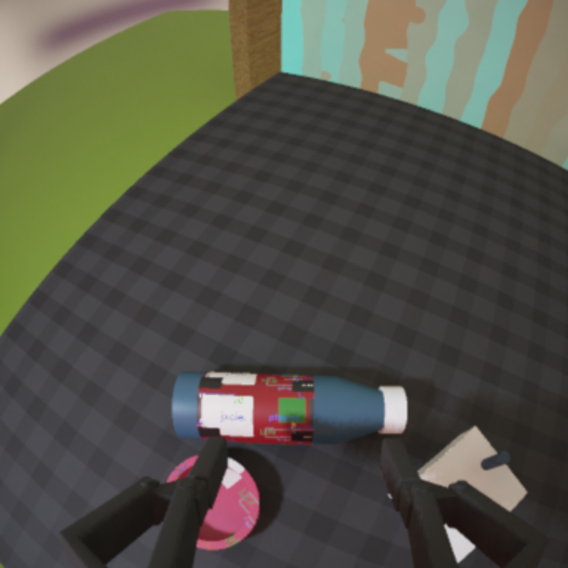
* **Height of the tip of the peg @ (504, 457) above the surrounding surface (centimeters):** 2.4 cm
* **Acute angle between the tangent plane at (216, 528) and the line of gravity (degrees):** 90°
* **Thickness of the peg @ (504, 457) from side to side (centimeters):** 0.8 cm
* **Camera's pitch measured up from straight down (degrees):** 36°
